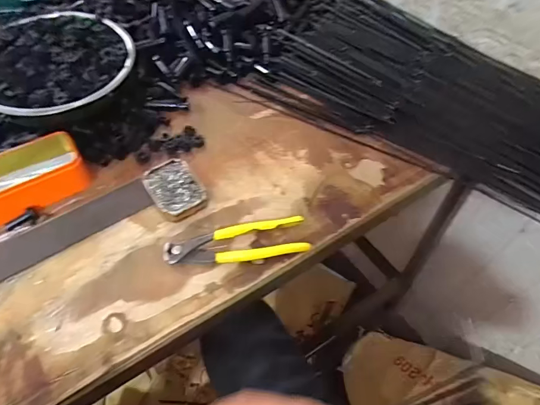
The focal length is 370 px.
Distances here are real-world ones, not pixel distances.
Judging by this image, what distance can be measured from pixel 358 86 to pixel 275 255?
1.022ft

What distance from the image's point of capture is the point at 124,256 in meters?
0.431

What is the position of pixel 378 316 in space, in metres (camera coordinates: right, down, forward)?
(0.332, 0.350, 1.129)

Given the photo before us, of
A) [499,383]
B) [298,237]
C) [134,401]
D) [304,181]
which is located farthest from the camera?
[134,401]

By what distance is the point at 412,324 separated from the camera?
1.077 metres

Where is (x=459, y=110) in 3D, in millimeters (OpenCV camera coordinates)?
(268, -130, 519)

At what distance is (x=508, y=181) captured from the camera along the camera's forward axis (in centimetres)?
48.4

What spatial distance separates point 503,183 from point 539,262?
0.839ft

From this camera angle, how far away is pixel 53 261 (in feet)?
1.404

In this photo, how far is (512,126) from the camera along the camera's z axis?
48.4 cm

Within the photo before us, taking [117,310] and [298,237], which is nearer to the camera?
[117,310]

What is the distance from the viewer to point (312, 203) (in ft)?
1.554

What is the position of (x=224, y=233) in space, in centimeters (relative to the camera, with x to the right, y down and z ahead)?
(-5.5, 3.7, 44.1)

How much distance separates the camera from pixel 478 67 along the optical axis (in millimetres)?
525

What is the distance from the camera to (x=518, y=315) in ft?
2.402

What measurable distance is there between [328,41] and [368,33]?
0.066m

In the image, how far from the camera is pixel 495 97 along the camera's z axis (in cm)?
50.2

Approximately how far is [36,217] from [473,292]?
2.780 feet

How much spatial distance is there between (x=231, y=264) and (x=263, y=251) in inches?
1.55

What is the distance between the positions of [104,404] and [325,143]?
90.7 centimetres

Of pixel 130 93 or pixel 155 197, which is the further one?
pixel 130 93

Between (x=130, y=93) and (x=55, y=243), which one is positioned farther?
(x=130, y=93)

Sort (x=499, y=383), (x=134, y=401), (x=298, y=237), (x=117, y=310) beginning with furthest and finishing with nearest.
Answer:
(x=134, y=401) > (x=499, y=383) > (x=298, y=237) > (x=117, y=310)
